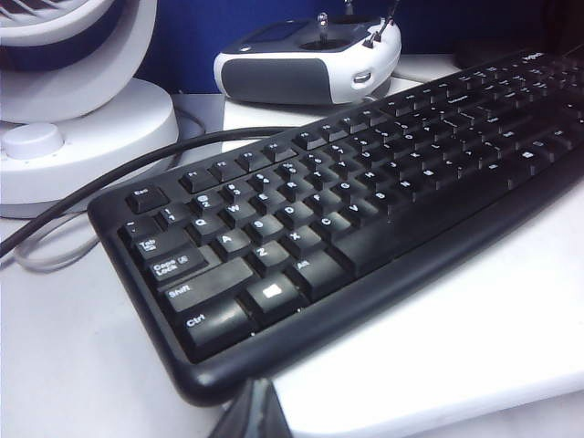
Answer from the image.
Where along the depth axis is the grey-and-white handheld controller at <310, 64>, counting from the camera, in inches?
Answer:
It's 13.5 inches away.
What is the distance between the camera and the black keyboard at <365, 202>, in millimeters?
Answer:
220 millimeters.
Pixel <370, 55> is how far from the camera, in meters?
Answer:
Looks like 0.346 meters.
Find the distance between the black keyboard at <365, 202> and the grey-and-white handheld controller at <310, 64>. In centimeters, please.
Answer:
I get 17.2 centimeters.
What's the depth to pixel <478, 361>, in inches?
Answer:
Somewhere near 6.6 inches.
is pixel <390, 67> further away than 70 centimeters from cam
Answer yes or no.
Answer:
no
